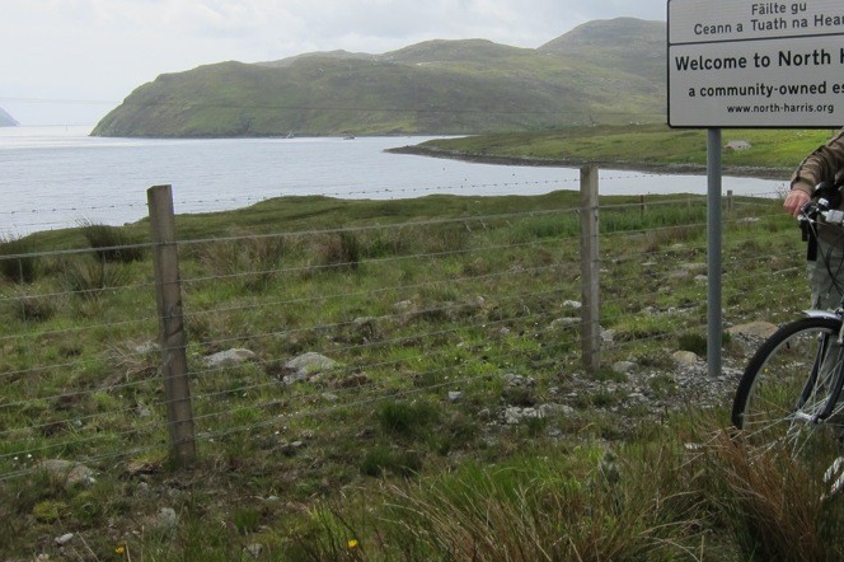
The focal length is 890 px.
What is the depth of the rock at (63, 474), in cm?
539.5
